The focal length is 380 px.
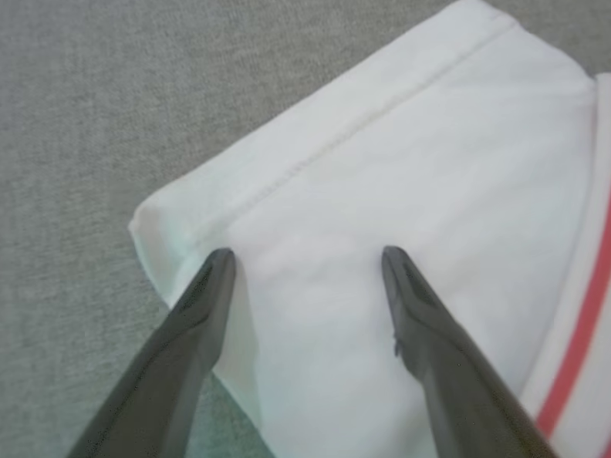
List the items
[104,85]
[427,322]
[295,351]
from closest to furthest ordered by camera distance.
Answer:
[427,322]
[295,351]
[104,85]

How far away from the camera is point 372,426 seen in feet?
0.31

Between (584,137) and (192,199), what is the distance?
0.12 meters

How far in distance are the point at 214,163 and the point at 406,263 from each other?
0.209 feet

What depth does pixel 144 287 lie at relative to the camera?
0.355 ft

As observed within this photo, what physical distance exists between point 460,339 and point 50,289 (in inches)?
4.34

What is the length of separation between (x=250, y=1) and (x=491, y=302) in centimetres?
12.6

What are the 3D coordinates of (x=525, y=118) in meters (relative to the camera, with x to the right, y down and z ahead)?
(0.068, -0.034, 0.115)

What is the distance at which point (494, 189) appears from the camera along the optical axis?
0.362 ft

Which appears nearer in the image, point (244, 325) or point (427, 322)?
point (427, 322)

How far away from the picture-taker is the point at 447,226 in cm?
10.8

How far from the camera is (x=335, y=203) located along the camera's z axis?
111 millimetres

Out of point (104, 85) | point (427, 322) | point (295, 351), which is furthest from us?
point (104, 85)

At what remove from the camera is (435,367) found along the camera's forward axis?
0.238ft

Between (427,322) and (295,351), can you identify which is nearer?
(427,322)

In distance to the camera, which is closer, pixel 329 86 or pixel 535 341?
pixel 535 341

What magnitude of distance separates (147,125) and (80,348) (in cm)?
7.0

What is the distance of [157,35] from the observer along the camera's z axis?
12.7 centimetres

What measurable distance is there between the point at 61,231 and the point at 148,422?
3.01 inches

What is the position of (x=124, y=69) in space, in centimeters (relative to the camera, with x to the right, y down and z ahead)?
(-6.0, -5.3, 12.4)

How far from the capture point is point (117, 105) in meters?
0.12

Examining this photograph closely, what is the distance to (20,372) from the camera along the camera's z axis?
10.4 cm

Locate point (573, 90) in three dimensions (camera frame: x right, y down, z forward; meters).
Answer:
(0.086, -0.044, 0.118)
